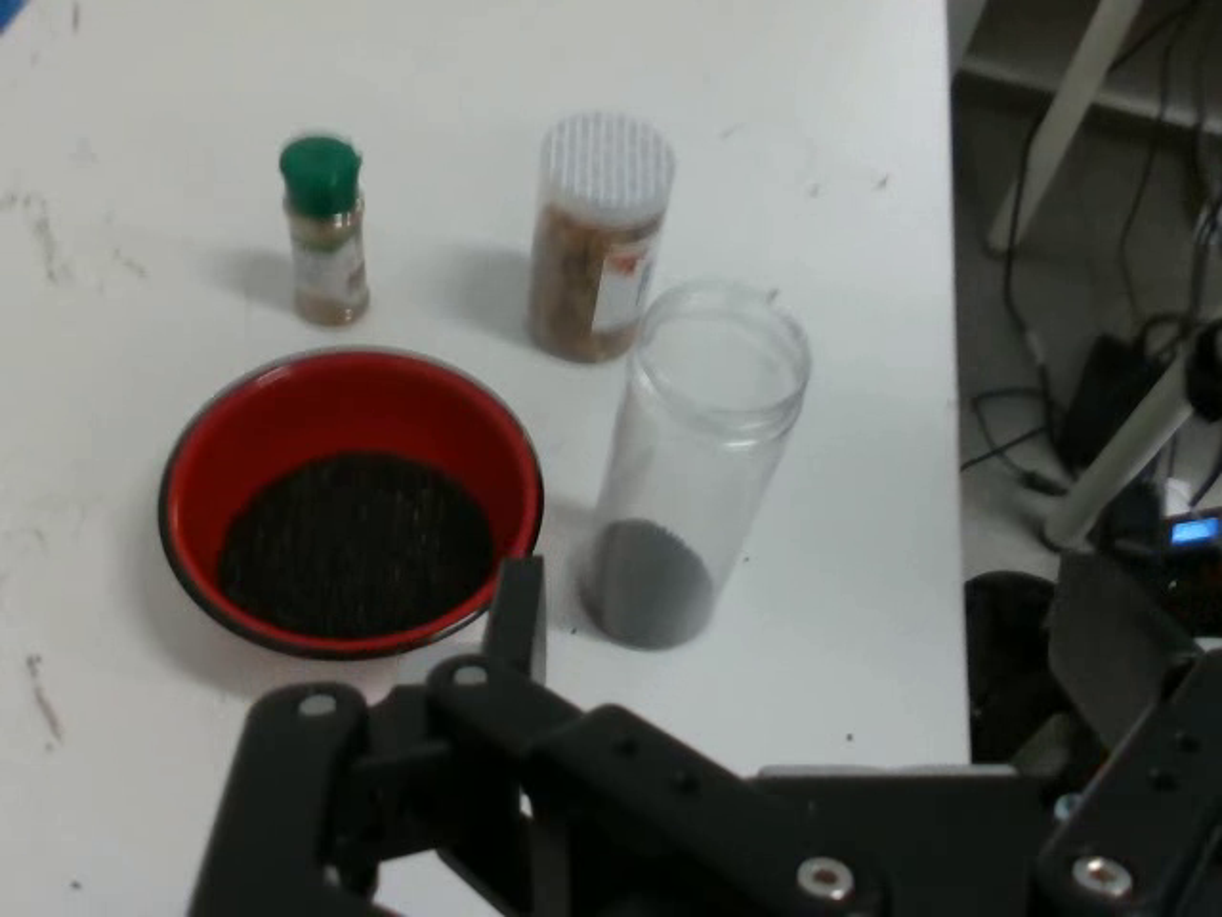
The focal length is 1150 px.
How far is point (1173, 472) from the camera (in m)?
1.36
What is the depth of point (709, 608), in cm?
51.0
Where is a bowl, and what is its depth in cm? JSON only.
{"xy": [350, 501], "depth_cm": 51.0}
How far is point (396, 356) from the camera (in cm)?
52.8
